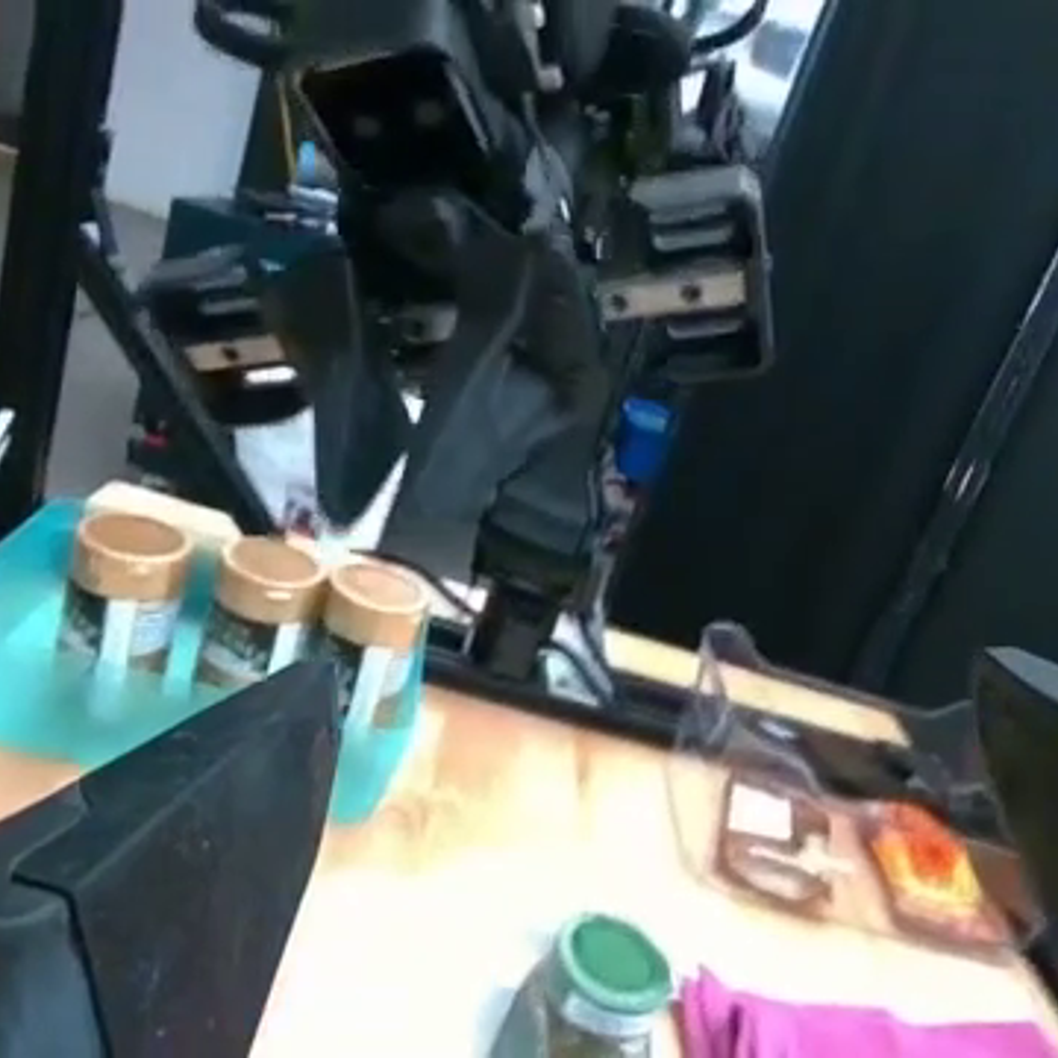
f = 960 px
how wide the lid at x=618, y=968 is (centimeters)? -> Approx. 4.1 cm.
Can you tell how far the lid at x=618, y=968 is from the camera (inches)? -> Approx. 12.9 in.
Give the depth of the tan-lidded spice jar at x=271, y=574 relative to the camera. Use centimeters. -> Approx. 51.0 cm.
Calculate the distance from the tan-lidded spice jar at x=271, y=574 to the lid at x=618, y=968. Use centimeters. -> Approx. 28.2 cm.
